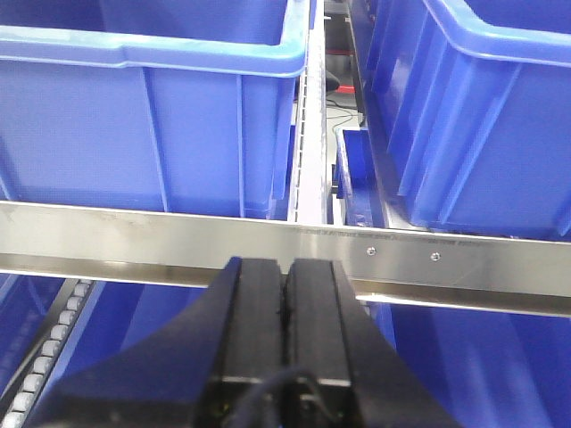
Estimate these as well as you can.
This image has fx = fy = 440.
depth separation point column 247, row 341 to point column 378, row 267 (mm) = 298
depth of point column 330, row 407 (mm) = 74
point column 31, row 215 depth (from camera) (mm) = 382
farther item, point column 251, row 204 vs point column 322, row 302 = point column 251, row 204
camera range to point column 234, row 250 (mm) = 391
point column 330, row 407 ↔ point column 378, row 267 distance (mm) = 323
